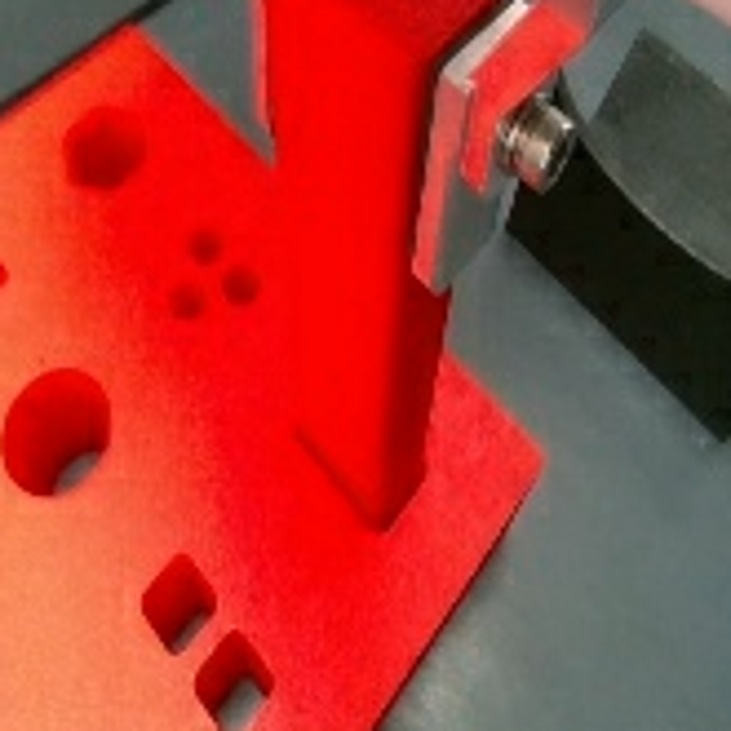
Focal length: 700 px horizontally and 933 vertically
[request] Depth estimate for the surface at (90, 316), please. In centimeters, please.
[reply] approximately 24.4cm
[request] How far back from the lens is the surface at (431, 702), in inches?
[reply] approximately 10.0in
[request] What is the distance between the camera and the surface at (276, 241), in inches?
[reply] approximately 10.4in
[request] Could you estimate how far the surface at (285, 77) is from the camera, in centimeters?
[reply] approximately 13.4cm
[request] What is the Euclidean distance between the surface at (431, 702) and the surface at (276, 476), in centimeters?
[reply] approximately 8.5cm
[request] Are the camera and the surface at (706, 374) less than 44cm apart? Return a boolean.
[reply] true
